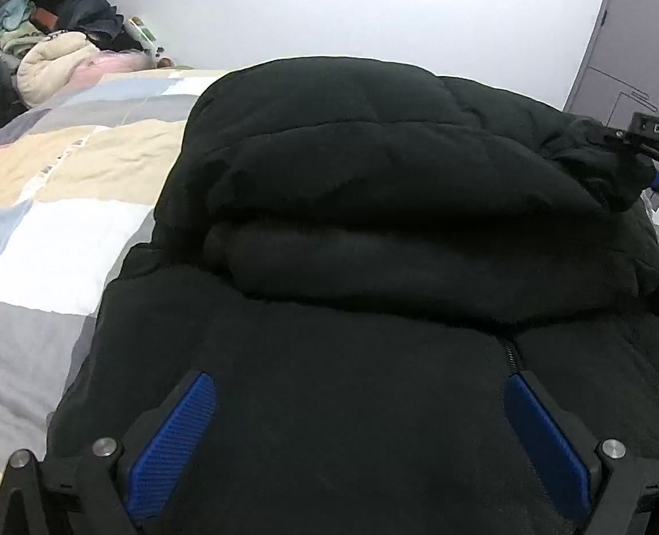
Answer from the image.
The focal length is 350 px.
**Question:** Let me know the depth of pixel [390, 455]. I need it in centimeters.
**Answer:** Approx. 13.8 centimeters.

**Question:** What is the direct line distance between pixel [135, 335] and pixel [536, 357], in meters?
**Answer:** Approx. 0.246 meters.

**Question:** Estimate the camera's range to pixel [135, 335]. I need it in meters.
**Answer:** Approx. 0.172 meters.

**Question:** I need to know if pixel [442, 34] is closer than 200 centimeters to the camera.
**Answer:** Yes.

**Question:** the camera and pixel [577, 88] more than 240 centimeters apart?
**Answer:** No.

